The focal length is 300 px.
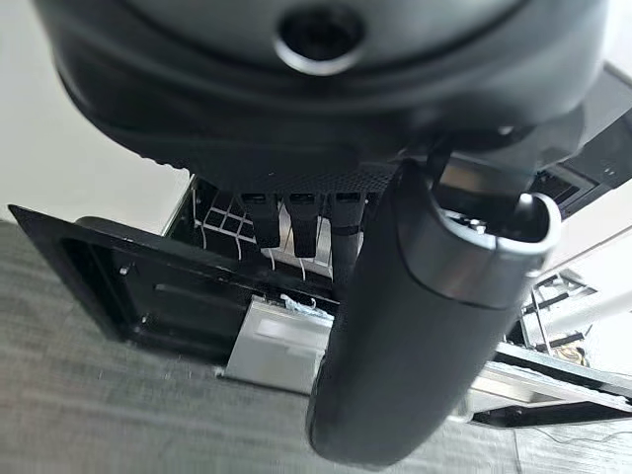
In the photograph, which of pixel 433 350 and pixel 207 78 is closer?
pixel 207 78

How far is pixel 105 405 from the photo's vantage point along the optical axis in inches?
21.18

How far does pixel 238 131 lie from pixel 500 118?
0.05 meters

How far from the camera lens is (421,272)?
0.211ft

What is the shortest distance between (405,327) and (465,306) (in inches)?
0.58

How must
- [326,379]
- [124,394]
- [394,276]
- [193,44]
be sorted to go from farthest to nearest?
[124,394] → [326,379] → [394,276] → [193,44]

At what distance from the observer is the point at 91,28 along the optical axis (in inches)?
1.67

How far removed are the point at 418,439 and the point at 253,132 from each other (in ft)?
0.33

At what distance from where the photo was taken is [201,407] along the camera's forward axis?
0.60 meters

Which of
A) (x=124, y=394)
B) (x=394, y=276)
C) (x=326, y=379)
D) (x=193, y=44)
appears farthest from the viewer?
(x=124, y=394)

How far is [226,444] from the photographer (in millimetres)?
583

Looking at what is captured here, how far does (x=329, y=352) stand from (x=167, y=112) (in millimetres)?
79

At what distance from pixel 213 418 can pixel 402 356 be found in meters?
0.65

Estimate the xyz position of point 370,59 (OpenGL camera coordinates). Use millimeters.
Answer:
(6, 29, -46)

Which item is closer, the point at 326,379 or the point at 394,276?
the point at 394,276

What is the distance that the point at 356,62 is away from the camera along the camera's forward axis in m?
0.05

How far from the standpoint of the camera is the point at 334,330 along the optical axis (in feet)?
0.31

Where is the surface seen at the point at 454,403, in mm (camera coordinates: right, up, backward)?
(35, -44, -84)

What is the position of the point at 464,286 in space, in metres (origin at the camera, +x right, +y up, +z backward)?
(0.028, -0.008, -0.062)

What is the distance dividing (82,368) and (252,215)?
633 millimetres

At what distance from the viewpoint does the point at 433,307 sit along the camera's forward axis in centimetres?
6.7

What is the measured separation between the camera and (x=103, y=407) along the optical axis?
535mm
